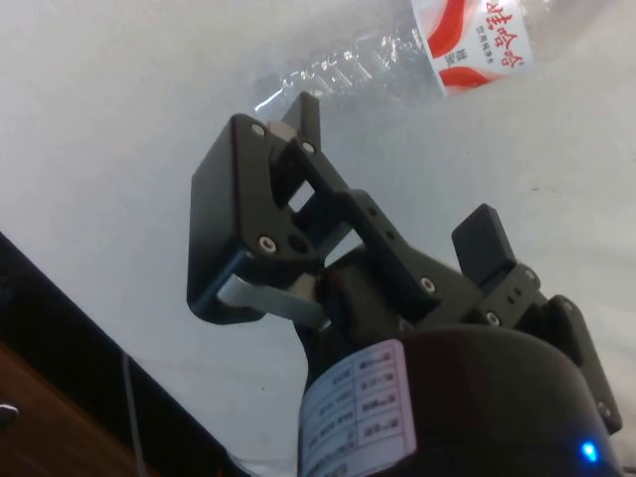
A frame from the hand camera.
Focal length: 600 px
Which of the bottle at pixel (397, 51) or pixel (83, 109) is the shorter distance from the camera?
A. the bottle at pixel (397, 51)
B. pixel (83, 109)
Answer: A. the bottle at pixel (397, 51)
At what distance from the camera does pixel (327, 25) appear?
A. 258 mm
B. 539 mm
C. 373 mm
Answer: C. 373 mm
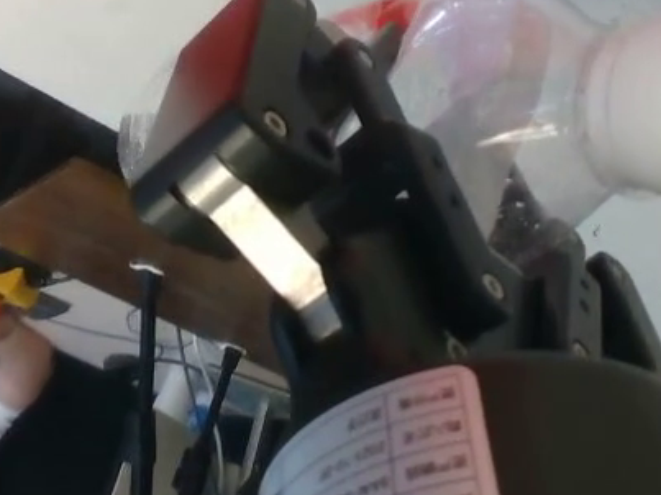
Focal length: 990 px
Which of pixel (154, 30) or pixel (54, 313) is the shorter distance from the camera?
A. pixel (54, 313)
B. pixel (154, 30)
Answer: B. pixel (154, 30)
At what distance from the camera does pixel (107, 68) appear?
A. 595 mm
B. 1304 mm
C. 271 mm
Answer: A. 595 mm
